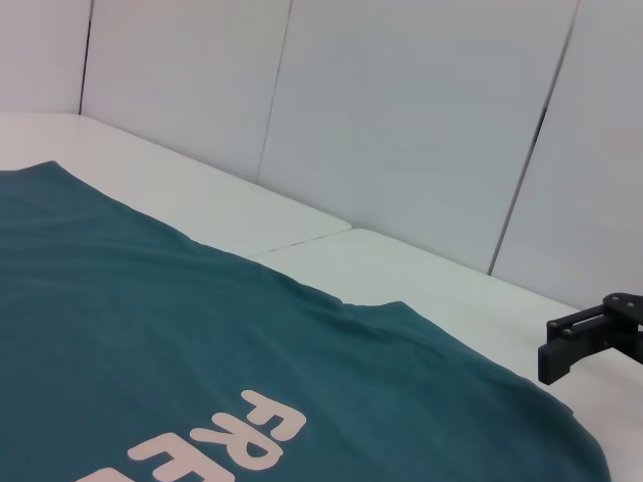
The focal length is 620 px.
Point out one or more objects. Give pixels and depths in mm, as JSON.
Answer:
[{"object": "shirt", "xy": [150, 336], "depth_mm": 448}]

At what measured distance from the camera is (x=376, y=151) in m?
0.88

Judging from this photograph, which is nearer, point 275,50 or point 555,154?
point 555,154

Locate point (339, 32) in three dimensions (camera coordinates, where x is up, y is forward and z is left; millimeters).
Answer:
(293, 881, -25)

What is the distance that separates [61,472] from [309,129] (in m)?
0.69

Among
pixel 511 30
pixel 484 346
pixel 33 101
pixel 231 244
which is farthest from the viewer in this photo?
pixel 33 101

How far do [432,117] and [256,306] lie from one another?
0.42 m

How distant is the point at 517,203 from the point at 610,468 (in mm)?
411

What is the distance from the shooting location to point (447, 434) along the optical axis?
0.42 metres

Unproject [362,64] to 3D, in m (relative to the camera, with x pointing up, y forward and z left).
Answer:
(0.245, 0.870, -0.057)

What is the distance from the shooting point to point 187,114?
1033 millimetres

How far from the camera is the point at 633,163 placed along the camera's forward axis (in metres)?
0.72

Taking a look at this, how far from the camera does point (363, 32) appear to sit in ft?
2.83

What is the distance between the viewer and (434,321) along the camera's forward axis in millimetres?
618

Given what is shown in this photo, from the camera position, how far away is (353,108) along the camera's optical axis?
887mm

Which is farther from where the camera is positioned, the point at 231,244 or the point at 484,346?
the point at 231,244

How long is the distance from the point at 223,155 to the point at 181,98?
12.2 cm

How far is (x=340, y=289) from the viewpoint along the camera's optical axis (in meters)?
0.64
